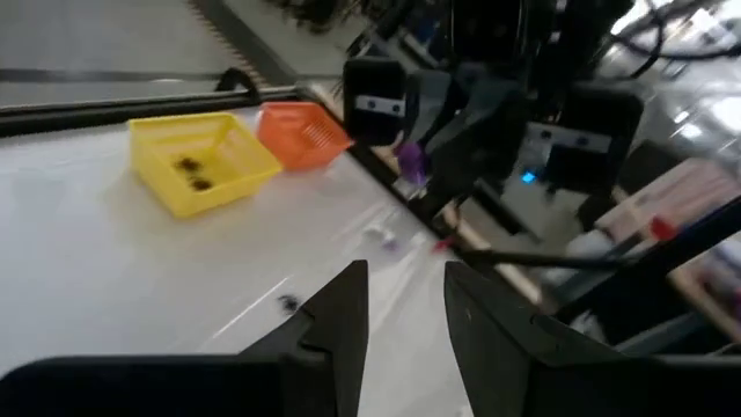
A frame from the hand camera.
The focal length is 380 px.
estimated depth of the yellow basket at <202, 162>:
0.490 meters
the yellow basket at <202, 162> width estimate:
0.165 meters
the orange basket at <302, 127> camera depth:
0.720 meters
